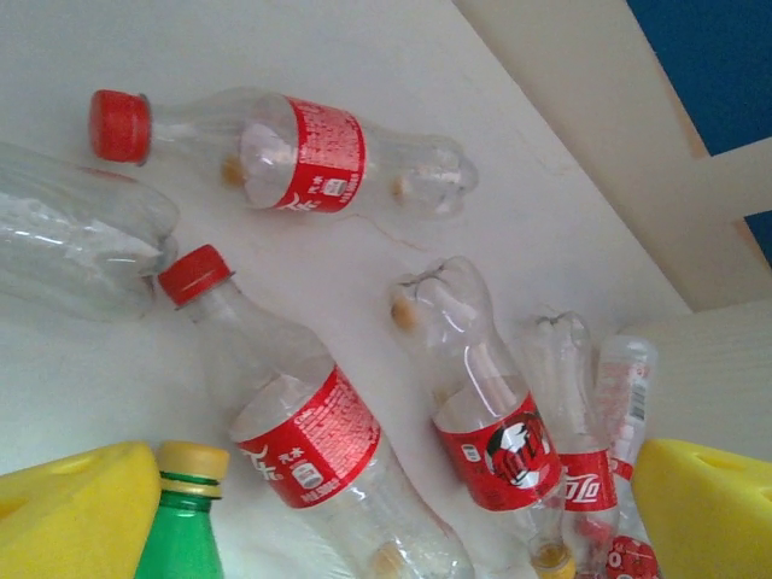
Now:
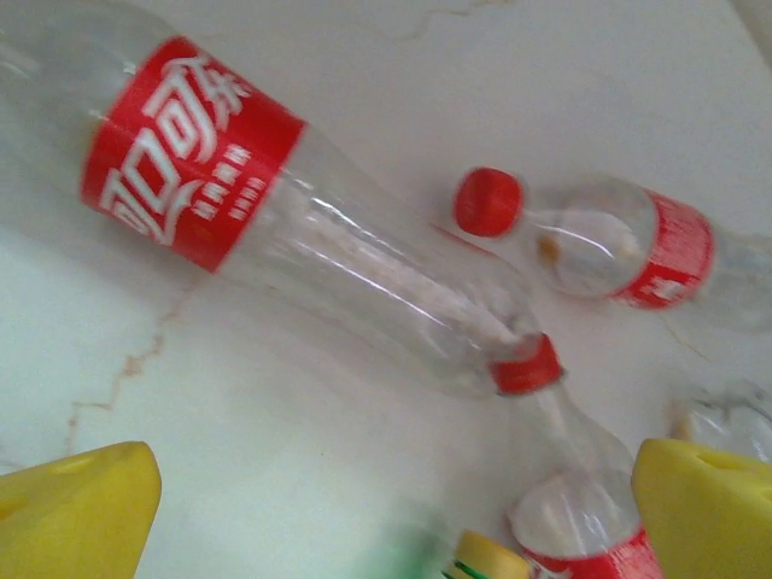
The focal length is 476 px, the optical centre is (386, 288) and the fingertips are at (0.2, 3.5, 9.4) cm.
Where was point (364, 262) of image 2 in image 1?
out of view
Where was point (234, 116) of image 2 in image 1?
out of view
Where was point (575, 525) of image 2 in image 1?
[260, 404]
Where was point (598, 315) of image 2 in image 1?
[301, 226]
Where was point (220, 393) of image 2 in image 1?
out of view
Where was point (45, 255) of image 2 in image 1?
out of view
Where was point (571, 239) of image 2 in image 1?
[234, 154]
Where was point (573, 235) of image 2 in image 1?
[234, 150]
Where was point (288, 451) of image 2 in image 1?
out of view
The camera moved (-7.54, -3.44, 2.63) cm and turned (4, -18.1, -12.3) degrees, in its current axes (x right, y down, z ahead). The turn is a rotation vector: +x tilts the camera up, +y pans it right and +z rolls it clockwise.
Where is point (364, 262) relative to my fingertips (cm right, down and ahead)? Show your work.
In image 1: out of view, so can't triangulate
Estimated depth: about 16.1 cm
Right of the camera = (x - centre x) * depth / focal length = (364 - 386) * 16.1 / 476 = -0.7 cm
Down from the camera = (y - centre y) * depth / focal length = (262 - 288) * 16.1 / 476 = -0.9 cm
From the fingertips = (right, down, depth) - fingertips = (-0.7, -0.9, 16.1) - (0.2, 3.5, 9.4) = (-0.9, -4.4, 6.7) cm
Between the fingers? no
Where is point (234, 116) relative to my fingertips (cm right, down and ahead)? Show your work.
In image 1: out of view, so can't triangulate
Estimated depth: about 13.6 cm
Right of the camera = (x - centre x) * depth / focal length = (234 - 386) * 13.6 / 476 = -4.3 cm
Down from the camera = (y - centre y) * depth / focal length = (116 - 288) * 13.6 / 476 = -4.9 cm
From the fingertips = (right, down, depth) - fingertips = (-4.3, -4.9, 13.6) - (0.2, 3.5, 9.4) = (-4.5, -8.4, 4.2) cm
Between the fingers? no
